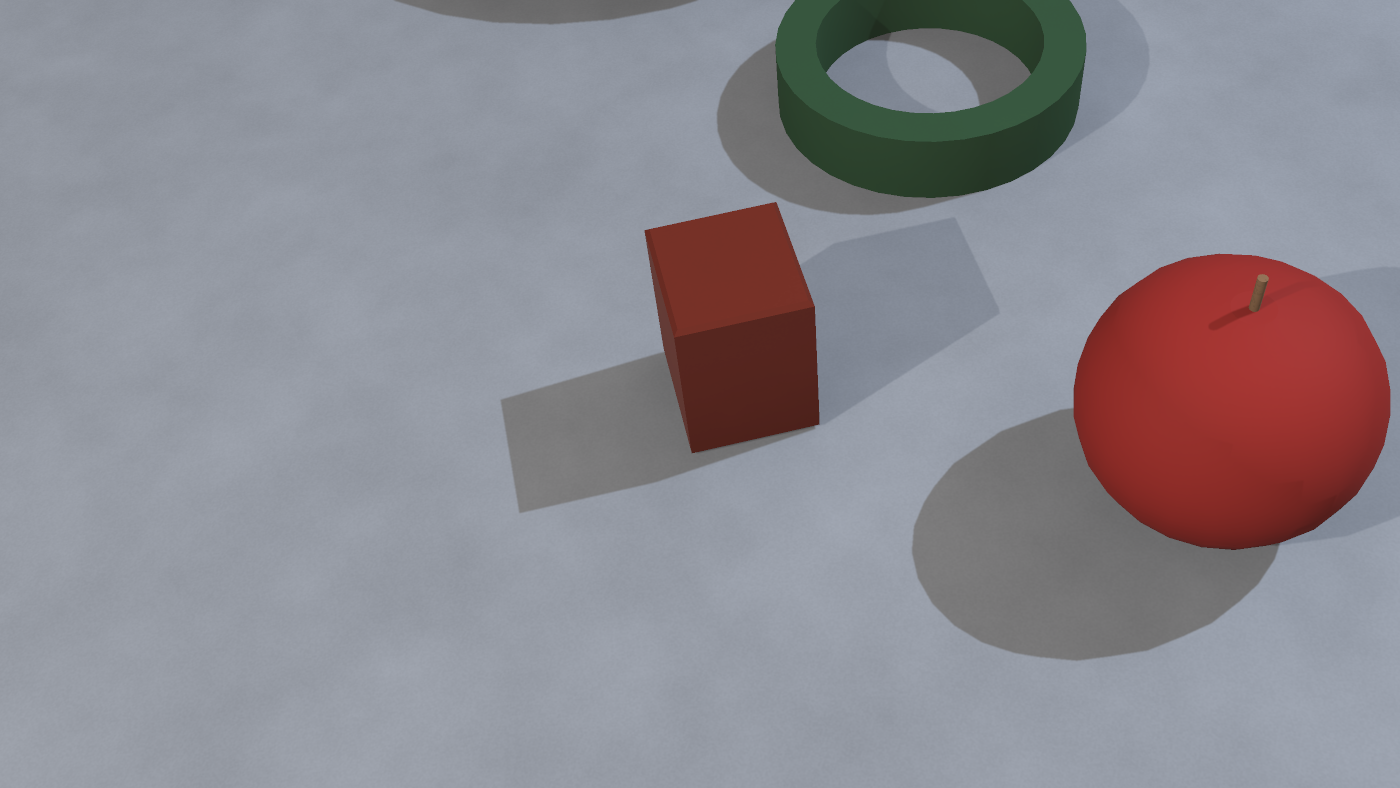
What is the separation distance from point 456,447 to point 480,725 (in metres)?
0.091

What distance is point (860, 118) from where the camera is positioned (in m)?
0.473

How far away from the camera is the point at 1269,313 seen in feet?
1.138

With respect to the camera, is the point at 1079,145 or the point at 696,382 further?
the point at 1079,145

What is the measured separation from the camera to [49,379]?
464mm

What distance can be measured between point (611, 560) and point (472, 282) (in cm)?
12.0

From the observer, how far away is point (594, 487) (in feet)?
1.374

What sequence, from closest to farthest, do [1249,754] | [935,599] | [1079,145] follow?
[1249,754] → [935,599] → [1079,145]

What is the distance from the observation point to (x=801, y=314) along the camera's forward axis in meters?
0.387

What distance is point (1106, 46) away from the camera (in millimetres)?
522

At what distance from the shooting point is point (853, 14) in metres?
0.523

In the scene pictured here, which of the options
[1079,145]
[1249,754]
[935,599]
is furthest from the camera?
[1079,145]

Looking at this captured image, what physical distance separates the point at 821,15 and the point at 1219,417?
230 millimetres

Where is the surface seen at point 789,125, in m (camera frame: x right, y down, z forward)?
(0.030, -0.091, 0.501)

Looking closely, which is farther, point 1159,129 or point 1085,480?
point 1159,129

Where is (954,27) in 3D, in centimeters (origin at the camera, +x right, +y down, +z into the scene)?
(9.2, -13.3, 53.4)

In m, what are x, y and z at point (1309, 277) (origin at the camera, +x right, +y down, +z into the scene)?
(0.149, -0.029, 0.360)

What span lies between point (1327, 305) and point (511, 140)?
0.923 ft

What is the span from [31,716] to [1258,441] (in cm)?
31.7

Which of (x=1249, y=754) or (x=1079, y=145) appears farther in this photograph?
(x=1079, y=145)

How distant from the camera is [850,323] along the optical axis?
450 millimetres

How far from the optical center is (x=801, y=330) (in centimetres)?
39.2

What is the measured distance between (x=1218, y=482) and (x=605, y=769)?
6.41 inches
